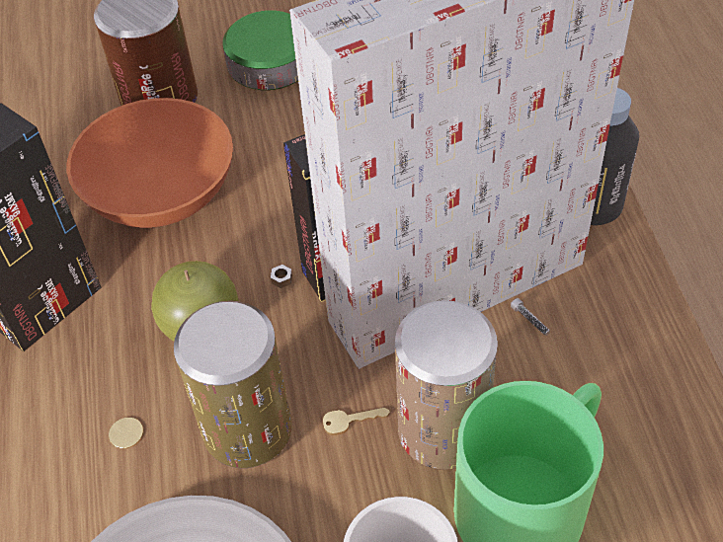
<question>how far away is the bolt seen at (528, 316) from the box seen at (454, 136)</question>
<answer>21.4 cm.</answer>
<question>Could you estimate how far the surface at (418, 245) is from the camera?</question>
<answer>71.9 cm.</answer>
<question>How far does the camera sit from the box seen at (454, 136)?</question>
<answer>65.4 cm.</answer>
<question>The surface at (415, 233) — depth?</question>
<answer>70.7 cm.</answer>
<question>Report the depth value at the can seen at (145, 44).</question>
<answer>90.0 cm.</answer>
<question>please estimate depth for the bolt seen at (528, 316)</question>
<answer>81.4 cm.</answer>
